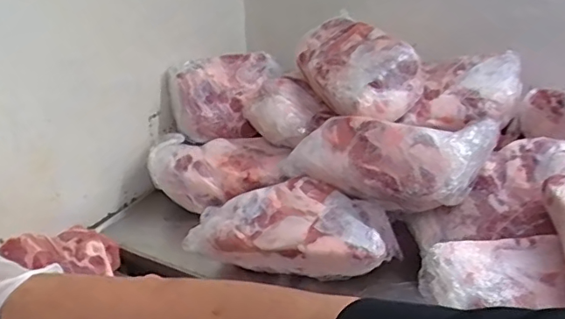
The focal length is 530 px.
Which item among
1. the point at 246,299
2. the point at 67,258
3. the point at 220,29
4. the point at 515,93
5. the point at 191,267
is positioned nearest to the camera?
the point at 246,299

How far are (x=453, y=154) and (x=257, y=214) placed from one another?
1.275 feet

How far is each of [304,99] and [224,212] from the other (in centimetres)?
37.7

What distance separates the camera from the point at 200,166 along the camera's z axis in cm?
121.3

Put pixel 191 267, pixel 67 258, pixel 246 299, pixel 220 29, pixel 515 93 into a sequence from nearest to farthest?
1. pixel 246 299
2. pixel 67 258
3. pixel 191 267
4. pixel 515 93
5. pixel 220 29

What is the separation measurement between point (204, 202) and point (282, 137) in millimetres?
233

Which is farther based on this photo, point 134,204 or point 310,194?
point 134,204

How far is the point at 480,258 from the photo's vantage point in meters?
0.866

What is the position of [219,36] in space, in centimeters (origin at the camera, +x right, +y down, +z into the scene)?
(-17.4, -34.2, 147.4)

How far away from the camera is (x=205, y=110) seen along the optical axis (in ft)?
4.342

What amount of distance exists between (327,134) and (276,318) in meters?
0.734

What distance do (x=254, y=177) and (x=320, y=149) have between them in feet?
0.649

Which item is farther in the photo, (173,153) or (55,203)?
(173,153)

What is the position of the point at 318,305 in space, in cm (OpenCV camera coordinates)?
(2.7, 10.9, 39.5)

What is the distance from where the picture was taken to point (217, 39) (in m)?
1.468

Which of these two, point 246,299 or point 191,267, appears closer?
point 246,299

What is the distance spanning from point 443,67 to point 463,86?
0.088 m

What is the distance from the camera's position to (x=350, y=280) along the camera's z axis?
1.045 metres

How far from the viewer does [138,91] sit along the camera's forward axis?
1.267 meters

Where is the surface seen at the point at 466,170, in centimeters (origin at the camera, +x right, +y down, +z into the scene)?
(33.6, 2.0, 96.7)

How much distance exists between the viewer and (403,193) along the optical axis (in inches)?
38.75

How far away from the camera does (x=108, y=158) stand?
122.2 cm

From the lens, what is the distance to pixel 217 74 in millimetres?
1351
